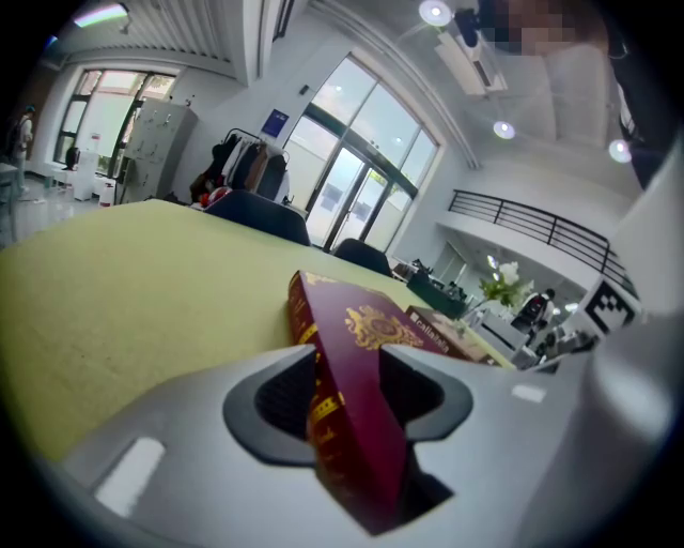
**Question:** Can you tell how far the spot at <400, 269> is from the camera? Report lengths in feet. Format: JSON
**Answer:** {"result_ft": 12.3}

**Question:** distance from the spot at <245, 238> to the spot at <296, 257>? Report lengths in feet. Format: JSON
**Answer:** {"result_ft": 0.5}

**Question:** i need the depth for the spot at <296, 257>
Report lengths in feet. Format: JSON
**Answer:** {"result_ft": 1.3}

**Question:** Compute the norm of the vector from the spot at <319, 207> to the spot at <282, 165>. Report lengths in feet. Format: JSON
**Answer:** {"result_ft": 4.2}

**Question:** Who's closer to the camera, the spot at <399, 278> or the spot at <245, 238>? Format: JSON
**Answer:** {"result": "spot at <245, 238>"}

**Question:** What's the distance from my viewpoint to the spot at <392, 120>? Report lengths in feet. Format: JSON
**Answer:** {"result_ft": 9.9}

